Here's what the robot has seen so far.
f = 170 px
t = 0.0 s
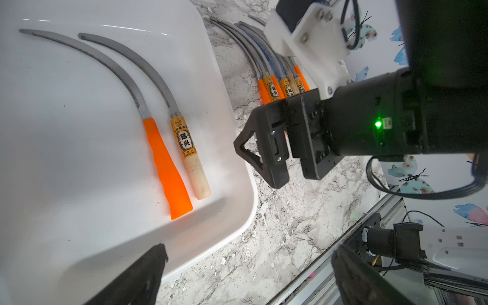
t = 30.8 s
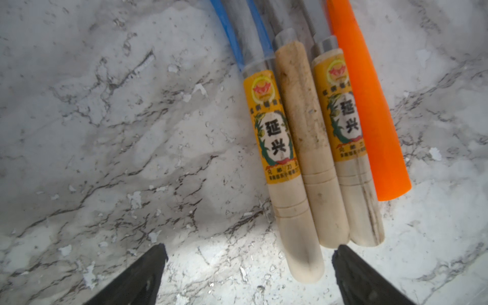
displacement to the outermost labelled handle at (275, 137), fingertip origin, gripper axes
0.018 m to the right, 0.050 m up, 0.034 m forward
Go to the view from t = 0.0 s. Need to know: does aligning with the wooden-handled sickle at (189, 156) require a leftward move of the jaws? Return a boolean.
true
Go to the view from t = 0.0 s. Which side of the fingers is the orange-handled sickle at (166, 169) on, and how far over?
0.115 m to the left
